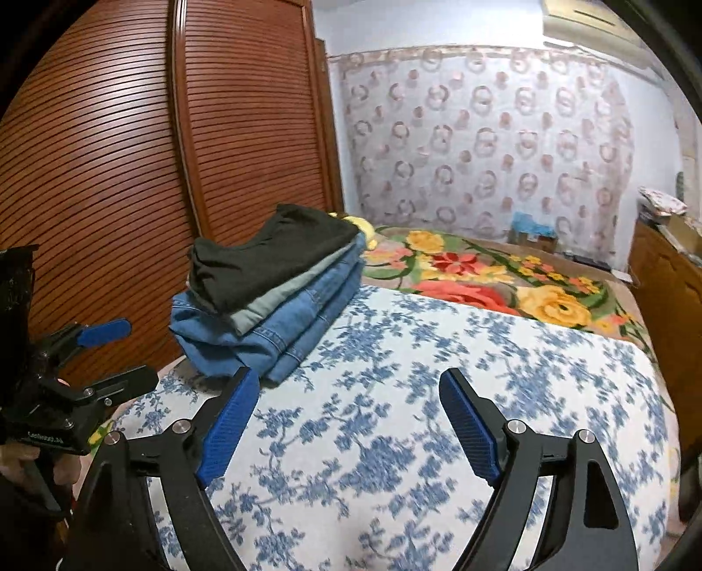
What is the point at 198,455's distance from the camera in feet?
0.196

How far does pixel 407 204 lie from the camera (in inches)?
81.60

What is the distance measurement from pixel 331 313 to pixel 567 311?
0.839 metres

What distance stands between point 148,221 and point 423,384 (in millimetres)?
877

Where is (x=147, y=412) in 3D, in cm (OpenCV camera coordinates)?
(-25.6, 14.2, 25.2)

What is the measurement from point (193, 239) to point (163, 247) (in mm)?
121

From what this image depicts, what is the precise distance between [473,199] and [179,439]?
82.61 inches

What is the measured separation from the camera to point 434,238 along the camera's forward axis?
130.2cm

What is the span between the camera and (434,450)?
0.205 meters

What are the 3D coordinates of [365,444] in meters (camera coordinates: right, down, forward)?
(0.014, 0.128, 0.220)

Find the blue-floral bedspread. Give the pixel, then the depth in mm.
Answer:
[394, 439], 221 mm

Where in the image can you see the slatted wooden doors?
(110, 175)

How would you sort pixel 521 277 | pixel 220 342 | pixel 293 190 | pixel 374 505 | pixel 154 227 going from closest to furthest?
pixel 374 505
pixel 220 342
pixel 154 227
pixel 521 277
pixel 293 190

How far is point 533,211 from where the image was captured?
1531 mm

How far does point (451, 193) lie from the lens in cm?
182.2

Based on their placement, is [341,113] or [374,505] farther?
[341,113]

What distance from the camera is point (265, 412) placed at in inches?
10.19

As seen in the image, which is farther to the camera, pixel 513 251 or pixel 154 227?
pixel 513 251

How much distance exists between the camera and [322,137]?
1171 millimetres
